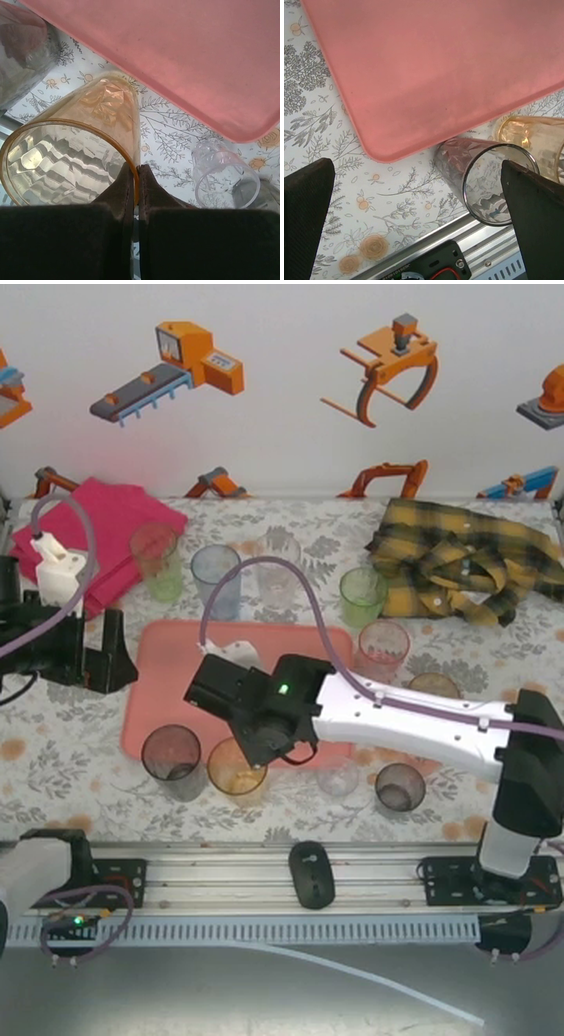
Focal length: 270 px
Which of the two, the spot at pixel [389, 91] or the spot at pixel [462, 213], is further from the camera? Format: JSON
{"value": "spot at pixel [462, 213]"}

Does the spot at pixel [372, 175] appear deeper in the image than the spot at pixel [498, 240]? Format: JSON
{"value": false}

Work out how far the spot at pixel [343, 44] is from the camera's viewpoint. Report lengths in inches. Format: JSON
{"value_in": 13.2}

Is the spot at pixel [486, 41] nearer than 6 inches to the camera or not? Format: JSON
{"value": false}

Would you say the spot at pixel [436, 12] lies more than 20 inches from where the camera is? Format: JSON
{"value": false}

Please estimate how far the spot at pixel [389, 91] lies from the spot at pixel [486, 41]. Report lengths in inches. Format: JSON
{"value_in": 6.2}

